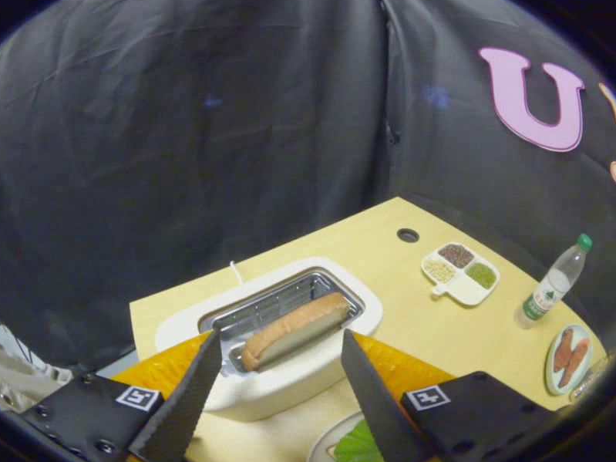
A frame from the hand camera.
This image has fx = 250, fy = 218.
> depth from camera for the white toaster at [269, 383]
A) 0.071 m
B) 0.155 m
B)
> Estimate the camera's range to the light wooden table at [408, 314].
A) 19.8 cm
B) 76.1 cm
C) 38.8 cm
C)
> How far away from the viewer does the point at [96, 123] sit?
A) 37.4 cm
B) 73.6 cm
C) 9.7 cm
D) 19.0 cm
A)
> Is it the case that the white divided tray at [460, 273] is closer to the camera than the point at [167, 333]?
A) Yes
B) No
B)
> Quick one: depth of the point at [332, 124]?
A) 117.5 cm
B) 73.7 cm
B)
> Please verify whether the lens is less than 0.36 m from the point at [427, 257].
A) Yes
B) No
B)
